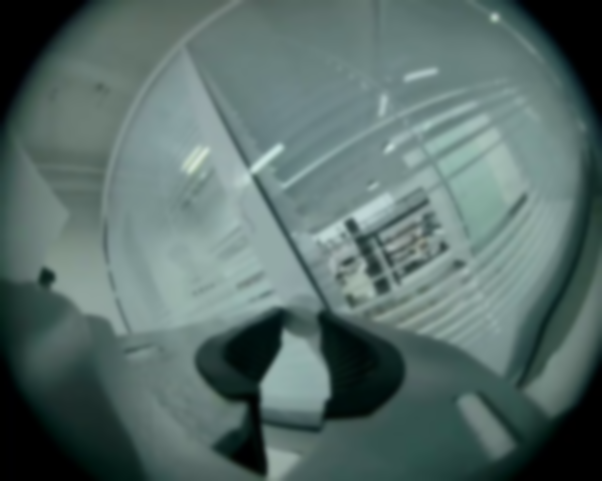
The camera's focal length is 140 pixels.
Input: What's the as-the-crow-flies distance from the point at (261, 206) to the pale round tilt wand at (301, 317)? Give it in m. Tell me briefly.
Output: approx 0.097 meters
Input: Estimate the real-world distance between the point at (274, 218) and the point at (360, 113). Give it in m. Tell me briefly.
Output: Approximately 0.137 meters.
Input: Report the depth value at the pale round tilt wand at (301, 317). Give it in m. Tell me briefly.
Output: Maybe 0.105 meters.
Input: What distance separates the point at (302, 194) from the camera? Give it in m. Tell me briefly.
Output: Looks like 0.134 meters.
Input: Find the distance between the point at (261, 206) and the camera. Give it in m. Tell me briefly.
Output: Somewhere near 0.114 meters.
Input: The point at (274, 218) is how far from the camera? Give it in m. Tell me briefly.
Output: Roughly 0.112 meters from the viewpoint.
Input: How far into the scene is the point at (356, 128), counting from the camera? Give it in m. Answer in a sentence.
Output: That's 0.113 meters.
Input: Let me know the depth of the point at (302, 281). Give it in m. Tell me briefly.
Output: Maybe 0.109 meters.
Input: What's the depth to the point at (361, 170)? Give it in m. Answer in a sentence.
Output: The depth is 0.119 meters.
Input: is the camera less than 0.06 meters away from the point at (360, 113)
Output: No.
